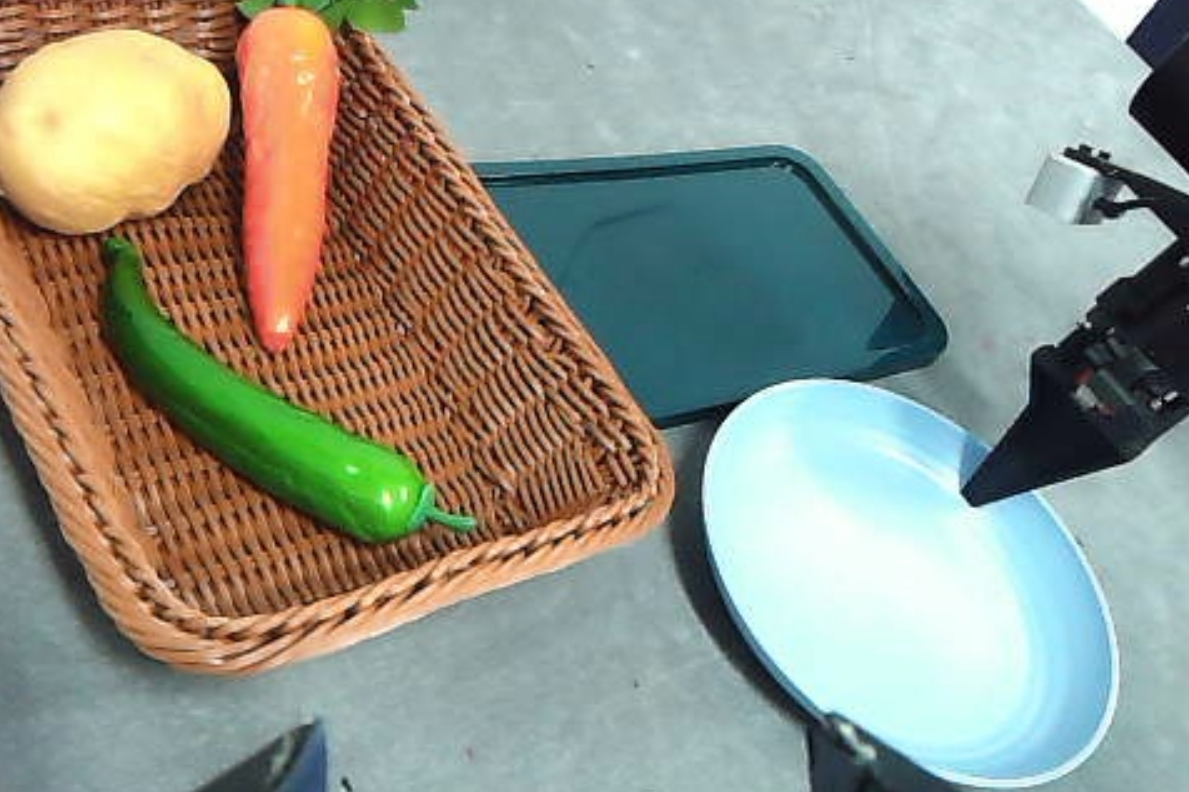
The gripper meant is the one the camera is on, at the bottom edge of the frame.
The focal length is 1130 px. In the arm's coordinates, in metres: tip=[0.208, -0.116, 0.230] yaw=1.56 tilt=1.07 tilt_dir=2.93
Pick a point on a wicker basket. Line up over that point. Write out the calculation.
Wicker basket: pixel (618, 450)
Spot straight below the gripper: below the image
Offset right in the image ≈ 0.074 m
Offset up in the image ≈ 0.210 m
Image right, in the arm's axes = (cos(yaw), sin(yaw)) = (cos(1.56), sin(1.56)) = (0.011, 1.000)
Image up, in the arm's axes = (-sin(yaw), cos(yaw)) = (-1.000, 0.011)
Move = offset right * image right + offset up * image up = 0.074 * (0.011, 1.000) + 0.210 * (-1.000, 0.011) = (-0.209, 0.076) m
Goal = tip + move = (0.208, -0.116) + (-0.209, 0.076) = (-0.001, -0.040) m
Length of the move = sqrt((-0.209)^2 + 0.076^2) = 0.222 m
Lined up already (within 0.02 m)? 0.222 >= 0.02, so no
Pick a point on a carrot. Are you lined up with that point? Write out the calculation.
Carrot: pixel (286, 163)
Spot straight below the gripper: below the image
Offset right in the image ≈ -0.058 m
Offset up in the image ≈ 0.310 m
Image right, in the arm's axes = (cos(yaw), sin(yaw)) = (cos(1.56), sin(1.56)) = (0.011, 1.000)
Image up, in the arm's axes = (-sin(yaw), cos(yaw)) = (-1.000, 0.011)
Move = offset right * image right + offset up * image up = -0.058 * (0.011, 1.000) + 0.310 * (-1.000, 0.011) = (-0.311, -0.055) m
Goal = tip + move = (0.208, -0.116) + (-0.311, -0.055) = (-0.103, -0.171) m
Length of the move = sqrt((-0.311)^2 + (-0.055)^2) = 0.316 m
Lined up (within 0.02 m)? 0.316 >= 0.02, so no
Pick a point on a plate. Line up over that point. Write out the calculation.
Plate: pixel (880, 573)
Spot straight below the gripper: below the image
Offset right in the image ≈ 0.220 m
Offset up in the image ≈ 0.232 m
Image right, in the arm's axes = (cos(yaw), sin(yaw)) = (cos(1.56), sin(1.56)) = (0.011, 1.000)
Image up, in the arm's axes = (-sin(yaw), cos(yaw)) = (-1.000, 0.011)
Move = offset right * image right + offset up * image up = 0.220 * (0.011, 1.000) + 0.232 * (-1.000, 0.011) = (-0.230, 0.223) m
Goal = tip + move = (0.208, -0.116) + (-0.230, 0.223) = (-0.022, 0.107) m
Length of the move = sqrt((-0.230)^2 + 0.223^2) = 0.320 m
Lined up already (within 0.02 m)? 0.320 >= 0.02, so no
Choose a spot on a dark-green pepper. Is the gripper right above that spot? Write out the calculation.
Dark-green pepper: pixel (256, 425)
Spot straight below the gripper: below the image
Offset right in the image ≈ -0.048 m
Offset up in the image ≈ 0.197 m
Image right, in the arm's axes = (cos(yaw), sin(yaw)) = (cos(1.56), sin(1.56)) = (0.011, 1.000)
Image up, in the arm's axes = (-sin(yaw), cos(yaw)) = (-1.000, 0.011)
Move = offset right * image right + offset up * image up = -0.048 * (0.011, 1.000) + 0.197 * (-1.000, 0.011) = (-0.198, -0.046) m
Goal = tip + move = (0.208, -0.116) + (-0.198, -0.046) = (0.010, -0.162) m
Length of the move = sqrt((-0.198)^2 + (-0.046)^2) = 0.203 m
Lined up (within 0.02 m)? 0.203 >= 0.02, so no
